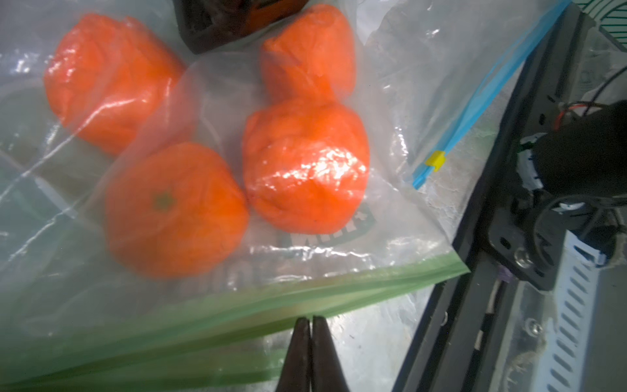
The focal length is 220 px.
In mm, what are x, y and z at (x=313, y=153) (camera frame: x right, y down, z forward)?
(1, -18, 97)

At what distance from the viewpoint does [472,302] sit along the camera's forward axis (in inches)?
6.57

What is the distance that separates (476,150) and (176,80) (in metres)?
0.25

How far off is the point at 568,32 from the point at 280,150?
43.9cm

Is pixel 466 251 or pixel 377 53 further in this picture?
pixel 377 53

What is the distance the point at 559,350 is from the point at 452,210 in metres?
0.12

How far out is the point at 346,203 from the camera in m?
0.11

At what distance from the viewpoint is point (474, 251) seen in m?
0.18

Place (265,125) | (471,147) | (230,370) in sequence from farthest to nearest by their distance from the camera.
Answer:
(471,147) > (230,370) > (265,125)

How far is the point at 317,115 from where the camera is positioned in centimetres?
10.2

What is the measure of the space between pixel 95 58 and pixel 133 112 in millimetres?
27

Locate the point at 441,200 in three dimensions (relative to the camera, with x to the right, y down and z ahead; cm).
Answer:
(11.0, 0.2, 18.5)

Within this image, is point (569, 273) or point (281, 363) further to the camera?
point (569, 273)

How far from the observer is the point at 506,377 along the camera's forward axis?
0.510 feet

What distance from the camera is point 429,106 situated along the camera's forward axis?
20.7 centimetres

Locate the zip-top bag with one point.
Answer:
[390,244]

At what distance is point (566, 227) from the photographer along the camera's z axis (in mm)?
189

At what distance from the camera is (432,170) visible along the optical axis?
165mm
